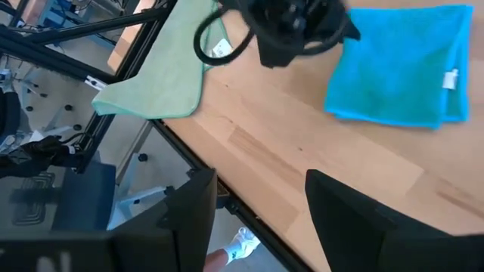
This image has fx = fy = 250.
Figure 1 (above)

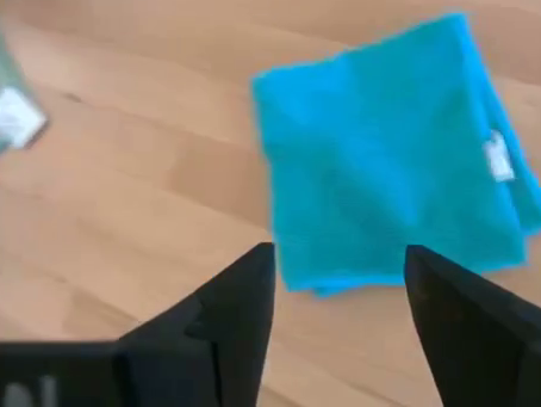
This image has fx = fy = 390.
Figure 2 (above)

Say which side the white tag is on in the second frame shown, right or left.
left
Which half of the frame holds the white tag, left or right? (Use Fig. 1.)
right
